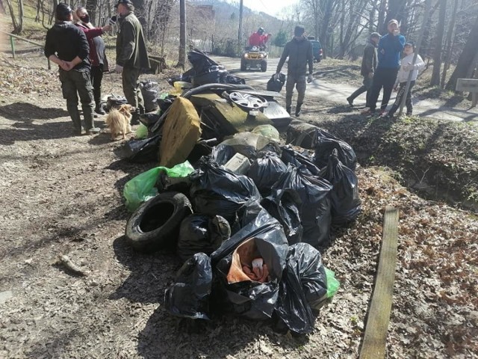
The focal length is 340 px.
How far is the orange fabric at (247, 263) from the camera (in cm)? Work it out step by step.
Edge pixels: (252, 237), (252, 281)
Actual span ≈ 30.8 cm
Span in the image = 281 - 237 = 44 px
Distance from the camera = focal length * actual span / span in the image = 340 * 30.8 / 44 = 238.0 cm
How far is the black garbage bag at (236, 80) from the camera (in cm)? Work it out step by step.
Edge pixels: (225, 78), (245, 80)
Actual span ≈ 37.8 cm
Span in the image = sqrt((245 - 225)^2 + (80 - 78)^2) = 20 px
Distance from the camera = focal length * actual span / span in the image = 340 * 37.8 / 20 = 642.6 cm
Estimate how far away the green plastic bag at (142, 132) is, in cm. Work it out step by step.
Edge pixels: (141, 123), (141, 139)
Actual span ≈ 25.4 cm
Span in the image = 139 - 123 = 16 px
Distance from the camera = focal length * actual span / span in the image = 340 * 25.4 / 16 = 539.8 cm
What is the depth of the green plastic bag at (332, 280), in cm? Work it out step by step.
Edge pixels: (328, 268), (330, 298)
Actual span ≈ 24.2 cm
Span in the image = sqrt((330 - 328)^2 + (298 - 268)^2) = 30 px
Distance from the camera = focal length * actual span / span in the image = 340 * 24.2 / 30 = 274.3 cm
